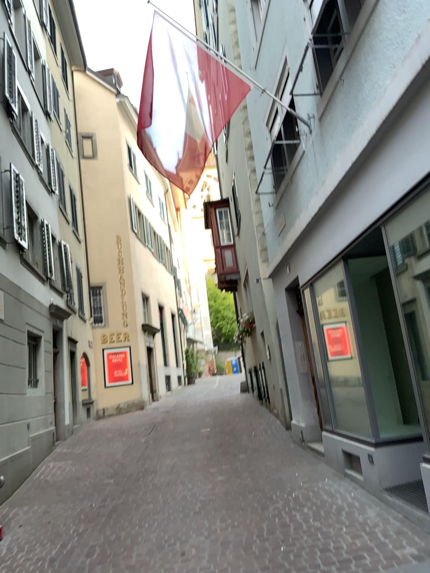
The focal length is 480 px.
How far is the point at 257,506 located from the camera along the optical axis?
4.72 meters

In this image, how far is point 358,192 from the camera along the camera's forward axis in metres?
4.21

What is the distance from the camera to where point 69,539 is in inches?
182

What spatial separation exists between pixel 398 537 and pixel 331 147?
3.39 metres

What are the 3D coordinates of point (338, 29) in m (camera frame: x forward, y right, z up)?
(4.20, 1.07, 2.23)

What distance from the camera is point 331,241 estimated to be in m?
4.96

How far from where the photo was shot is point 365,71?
3.81 meters

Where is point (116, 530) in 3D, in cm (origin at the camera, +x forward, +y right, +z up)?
(466, -96, -239)

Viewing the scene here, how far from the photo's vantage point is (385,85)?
331cm

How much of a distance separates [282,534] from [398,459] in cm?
132

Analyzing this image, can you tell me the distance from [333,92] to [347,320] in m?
2.27

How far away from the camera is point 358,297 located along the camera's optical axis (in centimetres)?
471

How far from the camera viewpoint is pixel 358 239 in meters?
4.23

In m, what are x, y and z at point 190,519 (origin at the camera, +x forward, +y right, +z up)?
(4.65, -0.25, -2.27)

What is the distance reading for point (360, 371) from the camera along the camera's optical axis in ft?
15.3
